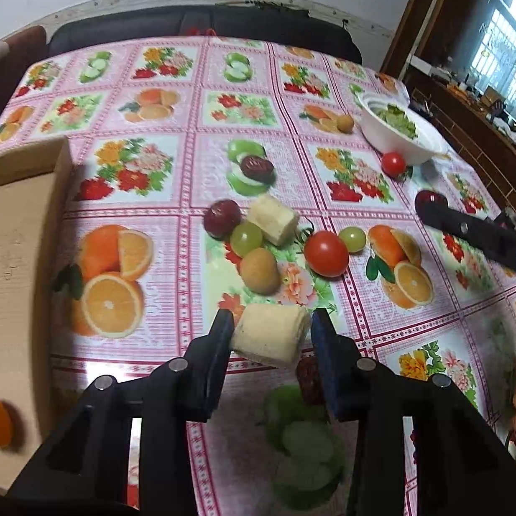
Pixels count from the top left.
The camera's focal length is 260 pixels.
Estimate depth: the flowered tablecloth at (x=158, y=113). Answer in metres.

It's 0.266 metres away.

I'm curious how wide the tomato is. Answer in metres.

roughly 0.036 metres

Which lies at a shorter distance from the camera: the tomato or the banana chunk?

The nearer one is the banana chunk.

